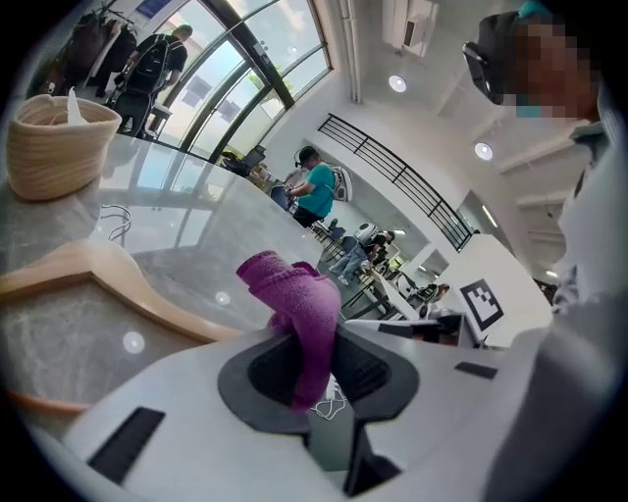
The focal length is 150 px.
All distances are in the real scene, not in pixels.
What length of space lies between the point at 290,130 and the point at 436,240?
536.3cm

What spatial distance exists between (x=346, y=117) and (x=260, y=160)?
3.513 meters

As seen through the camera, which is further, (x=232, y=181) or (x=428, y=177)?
(x=428, y=177)

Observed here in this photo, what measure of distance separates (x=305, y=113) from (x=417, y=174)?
12.307 ft

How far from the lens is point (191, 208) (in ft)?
0.795

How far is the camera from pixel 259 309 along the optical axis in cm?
18.9

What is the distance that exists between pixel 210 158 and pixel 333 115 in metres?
4.067

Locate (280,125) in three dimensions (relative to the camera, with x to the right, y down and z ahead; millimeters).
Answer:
(-883, -3362, 3238)

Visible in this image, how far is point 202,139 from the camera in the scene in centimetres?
223.7

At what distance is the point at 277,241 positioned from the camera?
1.378 ft

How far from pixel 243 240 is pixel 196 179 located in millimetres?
273

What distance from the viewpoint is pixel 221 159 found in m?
2.909

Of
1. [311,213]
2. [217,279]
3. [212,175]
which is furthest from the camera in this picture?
[311,213]

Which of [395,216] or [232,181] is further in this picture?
[395,216]

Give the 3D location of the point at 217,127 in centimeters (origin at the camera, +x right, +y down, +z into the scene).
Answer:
(-204.9, -264.1, 229.4)

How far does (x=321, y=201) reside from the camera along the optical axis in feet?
5.285

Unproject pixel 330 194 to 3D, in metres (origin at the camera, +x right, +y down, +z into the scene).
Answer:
(0.193, -0.639, 1.610)

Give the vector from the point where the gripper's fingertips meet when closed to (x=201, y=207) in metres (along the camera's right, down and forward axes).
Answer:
(-0.250, -0.148, 0.162)

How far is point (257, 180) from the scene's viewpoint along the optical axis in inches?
133.90

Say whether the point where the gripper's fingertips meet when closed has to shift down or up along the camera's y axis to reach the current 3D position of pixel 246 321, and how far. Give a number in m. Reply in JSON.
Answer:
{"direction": "down", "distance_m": 0.031}

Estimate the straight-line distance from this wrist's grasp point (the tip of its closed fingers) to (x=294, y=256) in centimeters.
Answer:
32.2

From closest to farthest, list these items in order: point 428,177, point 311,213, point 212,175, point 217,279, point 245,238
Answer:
point 217,279, point 245,238, point 212,175, point 311,213, point 428,177

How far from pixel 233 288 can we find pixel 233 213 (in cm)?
25.4

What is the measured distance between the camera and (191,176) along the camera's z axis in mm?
334

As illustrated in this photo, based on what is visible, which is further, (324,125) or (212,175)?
(324,125)

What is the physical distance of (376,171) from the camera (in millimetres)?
3938

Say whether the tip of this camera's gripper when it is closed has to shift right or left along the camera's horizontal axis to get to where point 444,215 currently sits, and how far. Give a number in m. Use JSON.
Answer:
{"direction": "right", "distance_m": 4.018}
